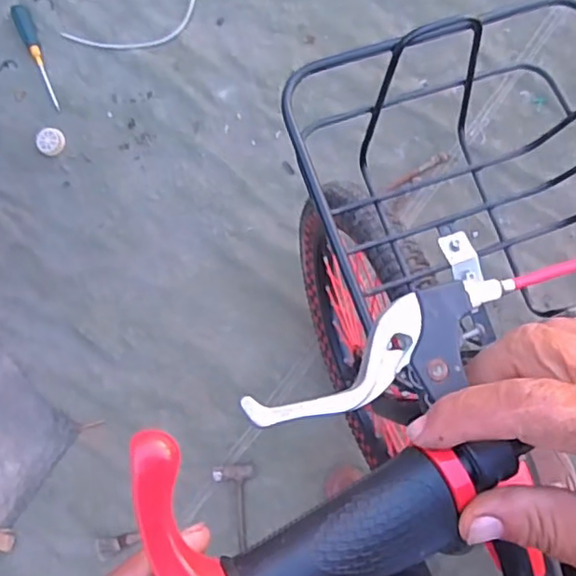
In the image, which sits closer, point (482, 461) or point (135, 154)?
point (482, 461)

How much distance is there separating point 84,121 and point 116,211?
0.564 feet

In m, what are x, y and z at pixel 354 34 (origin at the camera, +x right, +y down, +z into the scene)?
(0.115, -0.438, 1.062)

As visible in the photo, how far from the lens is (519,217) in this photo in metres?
1.05

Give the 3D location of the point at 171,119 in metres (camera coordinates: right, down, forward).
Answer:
(-0.213, -0.306, 1.120)

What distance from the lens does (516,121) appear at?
3.351ft

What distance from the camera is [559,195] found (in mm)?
1026

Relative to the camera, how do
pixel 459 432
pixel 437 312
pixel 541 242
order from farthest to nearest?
pixel 541 242 → pixel 437 312 → pixel 459 432

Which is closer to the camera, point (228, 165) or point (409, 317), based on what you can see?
point (409, 317)

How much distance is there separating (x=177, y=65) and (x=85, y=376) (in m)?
0.59

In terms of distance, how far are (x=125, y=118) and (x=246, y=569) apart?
102.7 cm

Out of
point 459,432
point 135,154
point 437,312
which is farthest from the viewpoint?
point 135,154

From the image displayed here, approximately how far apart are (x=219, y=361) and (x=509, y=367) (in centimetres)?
89.9

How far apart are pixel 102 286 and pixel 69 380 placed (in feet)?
0.62

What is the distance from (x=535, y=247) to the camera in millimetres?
1021

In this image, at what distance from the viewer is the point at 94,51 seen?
3.680 ft

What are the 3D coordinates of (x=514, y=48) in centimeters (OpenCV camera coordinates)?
(38.1, -40.3, 104.2)

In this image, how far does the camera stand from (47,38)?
1133 millimetres

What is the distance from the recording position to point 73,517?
46.30 inches

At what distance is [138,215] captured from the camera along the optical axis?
3.719 feet

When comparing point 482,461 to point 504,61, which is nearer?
point 482,461

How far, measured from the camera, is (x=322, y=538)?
22.8 centimetres

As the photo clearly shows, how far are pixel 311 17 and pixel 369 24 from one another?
0.337ft
